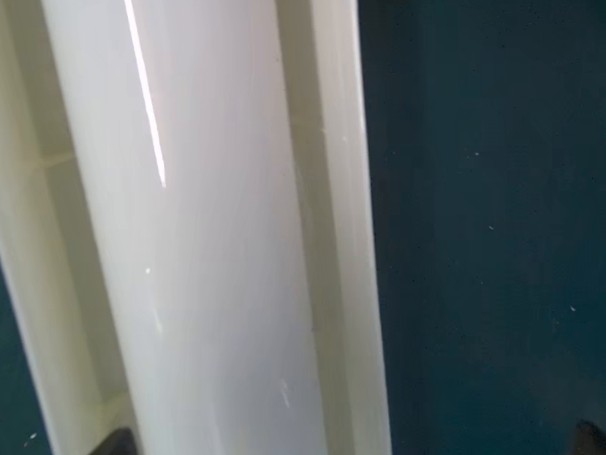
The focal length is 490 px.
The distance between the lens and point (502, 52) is 21.3cm.
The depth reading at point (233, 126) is 11.7cm.
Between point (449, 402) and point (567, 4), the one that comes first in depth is point (567, 4).
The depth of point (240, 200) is 12.2cm.
